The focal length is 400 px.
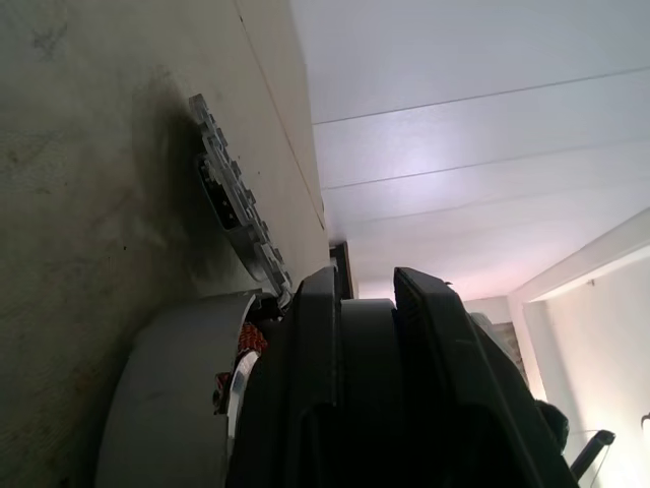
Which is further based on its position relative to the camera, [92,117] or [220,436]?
[92,117]

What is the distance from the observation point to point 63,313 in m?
0.082

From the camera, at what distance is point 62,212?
8.6cm

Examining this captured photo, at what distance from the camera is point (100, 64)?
109 mm

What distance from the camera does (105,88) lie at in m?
0.109

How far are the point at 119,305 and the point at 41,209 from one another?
30 mm

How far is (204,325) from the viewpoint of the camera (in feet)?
0.335

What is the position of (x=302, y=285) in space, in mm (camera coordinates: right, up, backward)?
(-5, -9, -87)

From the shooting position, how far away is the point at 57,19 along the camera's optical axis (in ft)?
0.307

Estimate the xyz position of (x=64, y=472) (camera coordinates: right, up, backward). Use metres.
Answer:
(-0.050, -0.044, -0.076)

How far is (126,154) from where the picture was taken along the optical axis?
115 millimetres

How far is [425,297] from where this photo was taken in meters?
0.075

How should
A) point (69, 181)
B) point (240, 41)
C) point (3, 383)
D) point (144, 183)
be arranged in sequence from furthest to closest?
point (240, 41), point (144, 183), point (69, 181), point (3, 383)

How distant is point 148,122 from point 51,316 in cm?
7.6

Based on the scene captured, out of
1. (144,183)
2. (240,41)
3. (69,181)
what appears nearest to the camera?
(69,181)

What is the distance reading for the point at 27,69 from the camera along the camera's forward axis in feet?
0.271

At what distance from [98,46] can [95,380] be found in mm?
89

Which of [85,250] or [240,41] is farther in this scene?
[240,41]

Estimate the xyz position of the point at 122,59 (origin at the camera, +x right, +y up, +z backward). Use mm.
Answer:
(-62, 57, -121)

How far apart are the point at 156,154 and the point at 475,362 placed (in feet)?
0.385

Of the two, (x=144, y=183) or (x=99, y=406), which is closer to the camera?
(x=99, y=406)

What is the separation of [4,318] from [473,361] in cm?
7.9

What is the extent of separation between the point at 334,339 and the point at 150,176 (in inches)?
3.56
